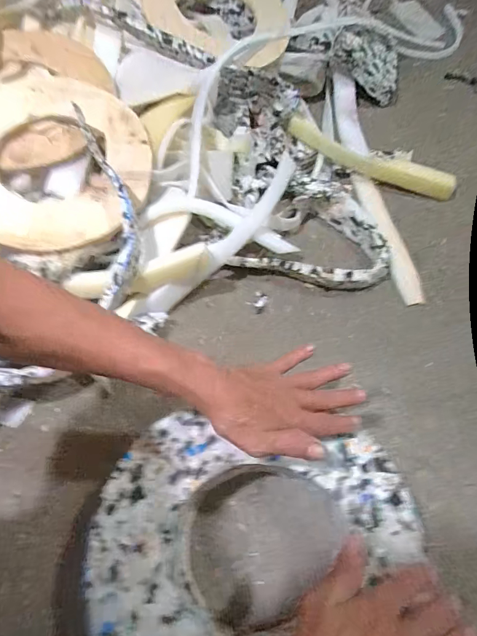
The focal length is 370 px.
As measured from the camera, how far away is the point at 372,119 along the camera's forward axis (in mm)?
808

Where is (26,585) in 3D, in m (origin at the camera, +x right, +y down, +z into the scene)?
(-0.240, 0.302, 0.418)

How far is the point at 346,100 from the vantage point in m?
0.753

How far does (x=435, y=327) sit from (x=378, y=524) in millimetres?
312

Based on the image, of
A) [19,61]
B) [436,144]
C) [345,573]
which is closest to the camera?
[345,573]

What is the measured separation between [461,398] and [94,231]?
56.9cm

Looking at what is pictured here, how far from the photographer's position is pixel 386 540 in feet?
1.121

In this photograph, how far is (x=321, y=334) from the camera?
21.65 inches

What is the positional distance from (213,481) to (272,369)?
17.3 cm

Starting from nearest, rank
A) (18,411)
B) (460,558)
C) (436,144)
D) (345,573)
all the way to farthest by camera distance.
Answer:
1. (345,573)
2. (460,558)
3. (18,411)
4. (436,144)

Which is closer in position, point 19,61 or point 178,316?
point 178,316

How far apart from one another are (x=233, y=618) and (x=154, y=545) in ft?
0.424

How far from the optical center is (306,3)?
105.6 centimetres

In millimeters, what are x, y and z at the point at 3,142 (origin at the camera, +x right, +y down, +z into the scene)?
(-379, -283, 595)

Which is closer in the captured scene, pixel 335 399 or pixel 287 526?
pixel 335 399

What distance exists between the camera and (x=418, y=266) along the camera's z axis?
1.964 feet

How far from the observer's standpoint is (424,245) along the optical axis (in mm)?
620

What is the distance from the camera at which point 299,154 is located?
0.681 meters

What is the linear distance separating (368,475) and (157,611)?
0.755ft

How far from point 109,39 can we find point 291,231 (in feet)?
1.730

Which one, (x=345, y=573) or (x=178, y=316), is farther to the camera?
(x=178, y=316)

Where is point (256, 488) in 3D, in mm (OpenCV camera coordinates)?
(22, 207, 448)

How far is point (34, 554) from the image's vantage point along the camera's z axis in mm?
433
